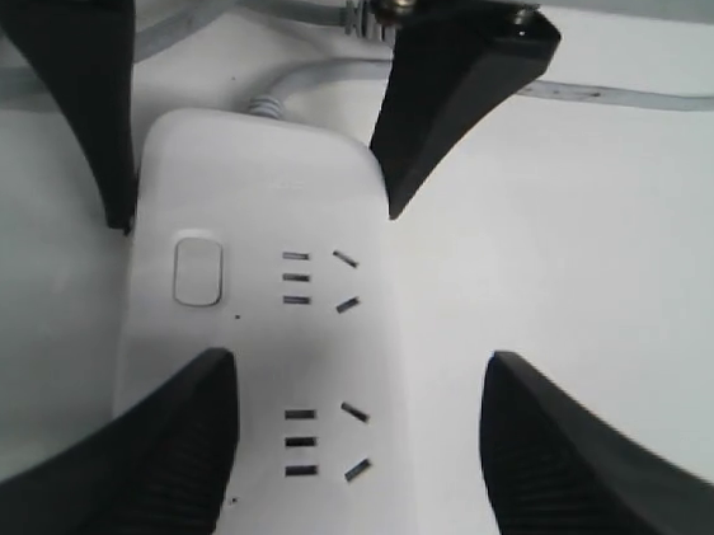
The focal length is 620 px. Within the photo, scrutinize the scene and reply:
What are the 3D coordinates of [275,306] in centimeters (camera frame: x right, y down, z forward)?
(-2.0, 1.0, 15.2)

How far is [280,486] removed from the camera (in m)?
0.137

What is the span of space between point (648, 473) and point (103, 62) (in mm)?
115

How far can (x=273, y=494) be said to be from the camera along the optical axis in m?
0.136

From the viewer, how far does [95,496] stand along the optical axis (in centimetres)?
6.7

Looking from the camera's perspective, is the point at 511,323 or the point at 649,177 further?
the point at 649,177

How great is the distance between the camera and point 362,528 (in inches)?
5.52

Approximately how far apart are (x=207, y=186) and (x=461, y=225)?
9.8 cm

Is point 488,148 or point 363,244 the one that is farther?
point 488,148

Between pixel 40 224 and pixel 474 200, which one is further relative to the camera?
pixel 474 200

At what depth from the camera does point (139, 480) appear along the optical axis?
7.1 cm

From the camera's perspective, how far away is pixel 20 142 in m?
0.176

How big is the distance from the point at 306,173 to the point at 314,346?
0.048 m

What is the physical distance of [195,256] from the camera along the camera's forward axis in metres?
0.150

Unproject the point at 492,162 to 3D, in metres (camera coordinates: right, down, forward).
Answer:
(0.051, -0.040, 0.238)

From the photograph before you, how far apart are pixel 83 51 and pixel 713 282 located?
0.802 ft

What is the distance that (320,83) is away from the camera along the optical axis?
221 millimetres

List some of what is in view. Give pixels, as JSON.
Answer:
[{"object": "grey cord", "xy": [634, 97]}]
